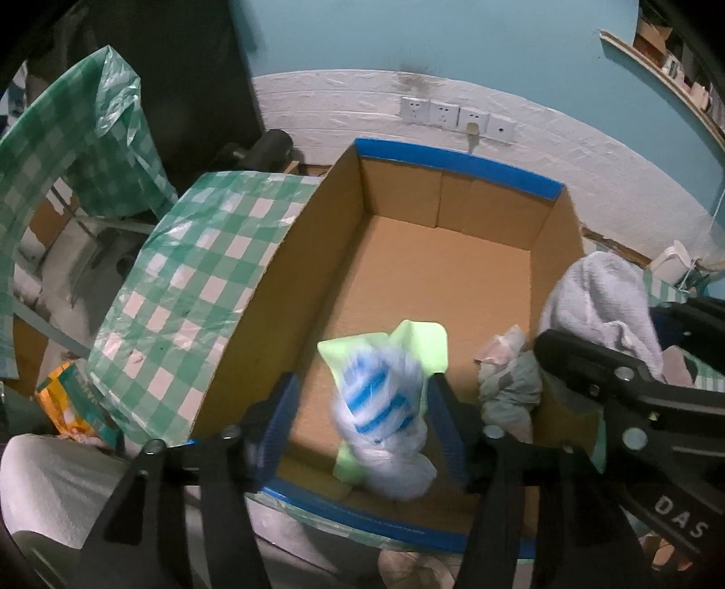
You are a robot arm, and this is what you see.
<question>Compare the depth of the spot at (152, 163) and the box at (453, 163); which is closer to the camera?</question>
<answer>the box at (453, 163)</answer>
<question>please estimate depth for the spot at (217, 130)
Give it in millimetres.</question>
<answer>approximately 624 mm</answer>
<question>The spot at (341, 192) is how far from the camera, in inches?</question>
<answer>approximately 10.2 in</answer>
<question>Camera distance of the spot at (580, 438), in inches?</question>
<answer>approximately 4.4 in</answer>
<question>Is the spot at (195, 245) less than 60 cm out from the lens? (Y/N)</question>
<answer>Y</answer>
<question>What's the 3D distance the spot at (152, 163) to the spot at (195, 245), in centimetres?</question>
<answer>approximately 20.9 cm</answer>
